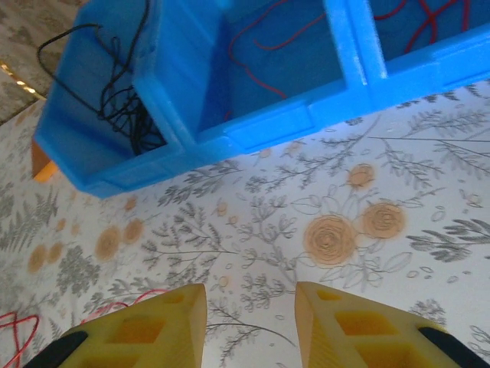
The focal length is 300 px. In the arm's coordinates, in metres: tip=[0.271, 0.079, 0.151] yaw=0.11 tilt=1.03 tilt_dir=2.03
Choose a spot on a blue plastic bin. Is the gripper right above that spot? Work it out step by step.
Blue plastic bin: at (253, 123)
Spot straight below the gripper: (352, 320)
Offset right in the picture ≈ -0.038 m
Offset up in the picture ≈ 0.141 m
Picture right, in the arm's axes = (cos(yaw), sin(yaw)) = (cos(0.11), sin(0.11)) = (0.994, 0.110)
Picture up, in the arm's axes = (-sin(yaw), cos(yaw)) = (-0.110, 0.994)
Move = offset right × picture right + offset up × picture up = -0.038 × (0.994, 0.110) + 0.141 × (-0.110, 0.994) = (-0.053, 0.136) m
New position = tip + move = (0.271, 0.079) + (-0.053, 0.136) = (0.218, 0.215) m
Distance to move = √((-0.053)² + 0.136²) = 0.146 m
Lined up (within 0.02 m)? 0.146 ≥ 0.02, so no
